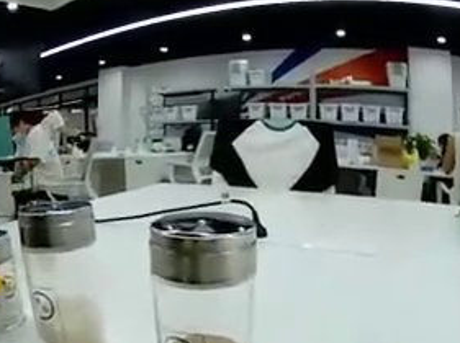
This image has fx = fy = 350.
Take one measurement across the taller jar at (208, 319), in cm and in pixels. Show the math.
True size ≈ 5.0 cm
Edges: (154, 319), (252, 319)
Size in the image = 252 - 154 = 98 px
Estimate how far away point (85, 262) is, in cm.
21.5
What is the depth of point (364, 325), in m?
0.29
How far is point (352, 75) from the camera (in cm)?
455.6
